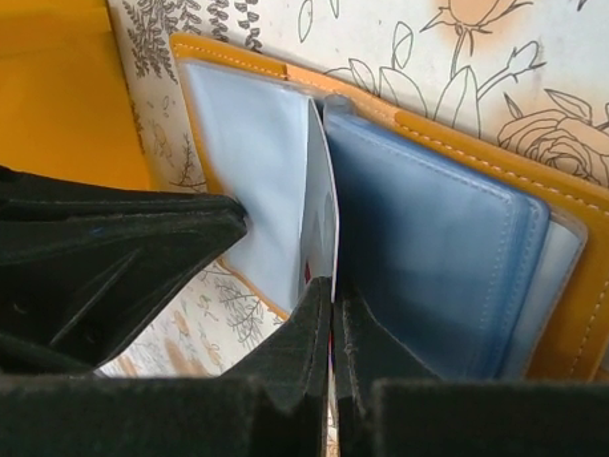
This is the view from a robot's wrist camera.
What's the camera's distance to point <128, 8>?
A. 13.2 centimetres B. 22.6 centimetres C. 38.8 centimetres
B. 22.6 centimetres
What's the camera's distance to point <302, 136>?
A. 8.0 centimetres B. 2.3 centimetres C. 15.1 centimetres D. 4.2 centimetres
C. 15.1 centimetres
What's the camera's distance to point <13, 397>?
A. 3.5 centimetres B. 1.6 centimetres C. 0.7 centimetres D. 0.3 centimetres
A. 3.5 centimetres
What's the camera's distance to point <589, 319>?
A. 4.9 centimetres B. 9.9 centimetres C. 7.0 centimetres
B. 9.9 centimetres
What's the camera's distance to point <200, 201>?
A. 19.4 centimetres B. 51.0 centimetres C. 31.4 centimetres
A. 19.4 centimetres
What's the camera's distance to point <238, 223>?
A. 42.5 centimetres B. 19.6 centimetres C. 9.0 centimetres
B. 19.6 centimetres
